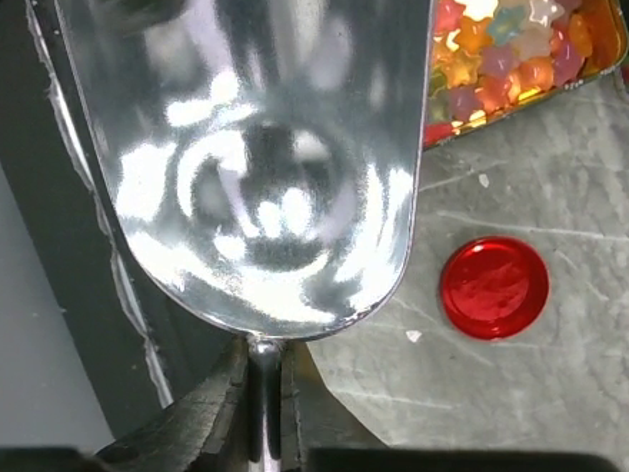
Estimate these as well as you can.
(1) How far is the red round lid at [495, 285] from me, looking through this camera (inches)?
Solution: 13.8 in
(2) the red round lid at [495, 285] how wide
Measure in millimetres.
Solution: 64 mm
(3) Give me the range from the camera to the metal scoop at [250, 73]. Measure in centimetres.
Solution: 9.6 cm
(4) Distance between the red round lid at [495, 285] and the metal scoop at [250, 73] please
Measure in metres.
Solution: 0.292 m
